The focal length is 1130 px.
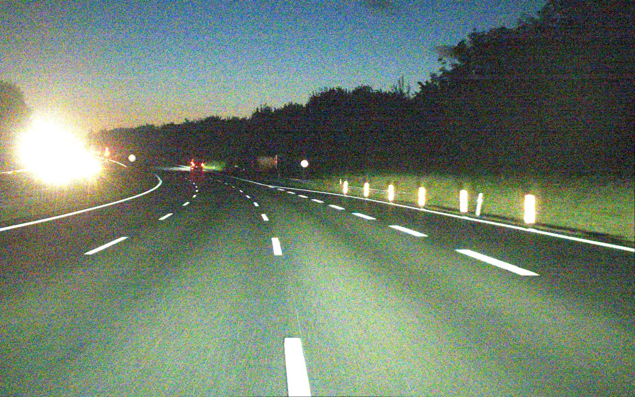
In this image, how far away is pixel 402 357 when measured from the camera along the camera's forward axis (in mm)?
9737

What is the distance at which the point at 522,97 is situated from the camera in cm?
6133

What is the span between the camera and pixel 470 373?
9001 mm

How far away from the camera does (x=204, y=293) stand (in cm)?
1510

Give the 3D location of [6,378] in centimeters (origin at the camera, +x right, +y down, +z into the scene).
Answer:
(-235, 139, 864)

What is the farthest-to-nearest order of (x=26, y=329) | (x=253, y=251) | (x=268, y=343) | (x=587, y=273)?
(x=253, y=251), (x=587, y=273), (x=26, y=329), (x=268, y=343)

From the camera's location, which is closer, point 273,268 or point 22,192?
point 273,268

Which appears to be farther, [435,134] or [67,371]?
[435,134]

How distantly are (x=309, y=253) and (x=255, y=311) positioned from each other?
9.83m

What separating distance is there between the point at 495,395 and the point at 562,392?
0.49 metres

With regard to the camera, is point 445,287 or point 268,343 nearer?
point 268,343

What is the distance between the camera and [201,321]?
40.0 ft

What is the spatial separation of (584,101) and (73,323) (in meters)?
35.6

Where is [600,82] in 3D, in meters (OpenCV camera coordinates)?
(10.83, -4.24, 43.08)

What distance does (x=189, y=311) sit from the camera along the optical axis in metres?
13.0

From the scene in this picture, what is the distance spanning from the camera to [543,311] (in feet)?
44.0

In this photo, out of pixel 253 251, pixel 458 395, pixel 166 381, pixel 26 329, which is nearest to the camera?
pixel 458 395

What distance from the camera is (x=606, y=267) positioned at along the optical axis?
19381 millimetres

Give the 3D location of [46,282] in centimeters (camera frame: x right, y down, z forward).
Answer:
(-383, 125, 1616)

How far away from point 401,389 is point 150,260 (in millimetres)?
12759

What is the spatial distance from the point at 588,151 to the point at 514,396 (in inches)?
1452

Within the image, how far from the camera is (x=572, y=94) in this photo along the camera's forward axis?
148 feet

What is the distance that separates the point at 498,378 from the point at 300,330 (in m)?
3.02
